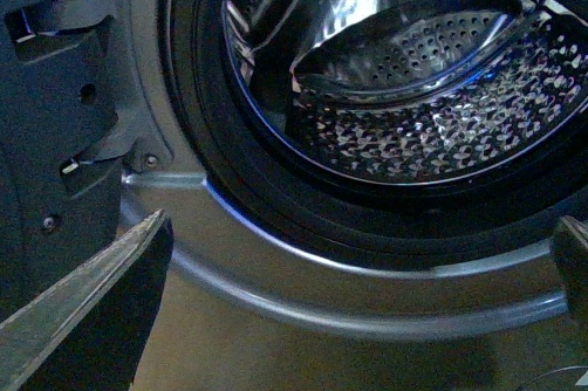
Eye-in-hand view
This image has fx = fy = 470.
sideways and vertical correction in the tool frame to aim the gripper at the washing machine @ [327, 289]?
0.1 cm to the right, 23.5 cm down
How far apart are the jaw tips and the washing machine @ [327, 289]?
30.7 cm
